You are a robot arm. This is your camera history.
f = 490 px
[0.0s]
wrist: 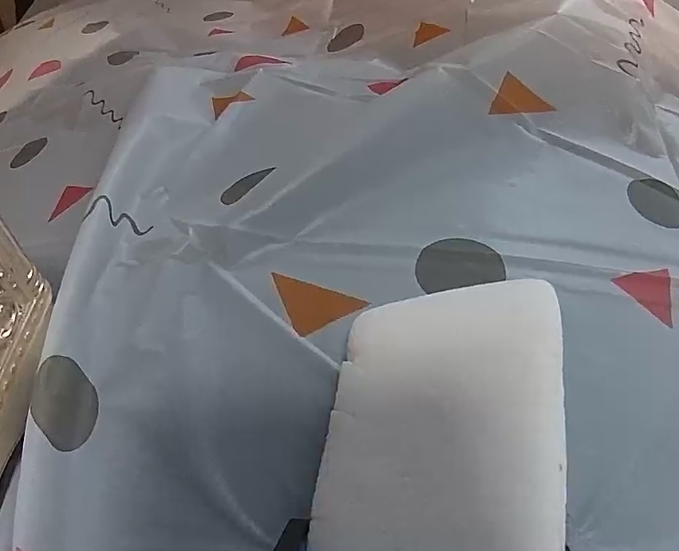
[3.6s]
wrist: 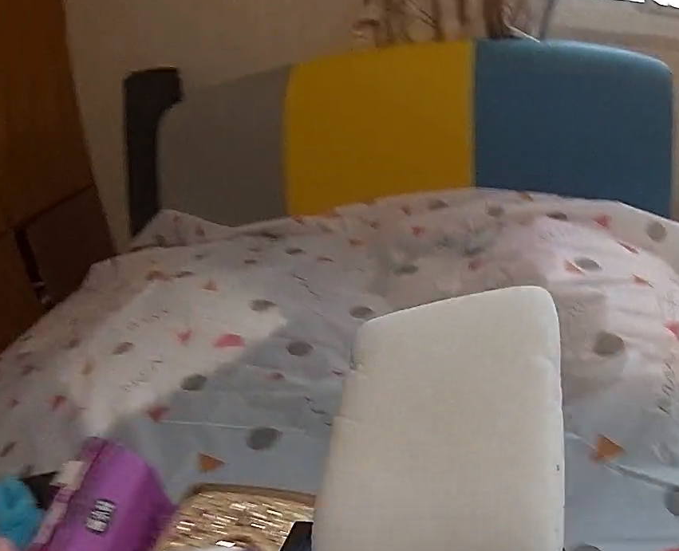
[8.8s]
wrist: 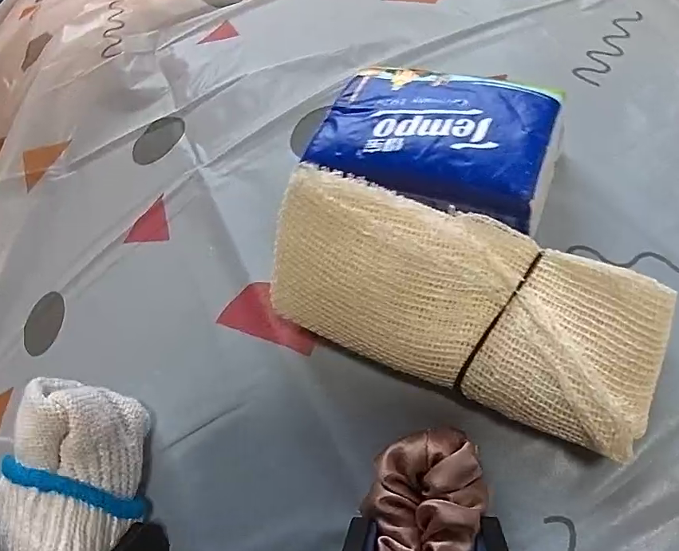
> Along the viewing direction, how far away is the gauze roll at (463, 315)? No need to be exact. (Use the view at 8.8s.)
117 mm
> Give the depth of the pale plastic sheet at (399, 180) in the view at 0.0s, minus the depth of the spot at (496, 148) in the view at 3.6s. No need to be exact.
-660 mm
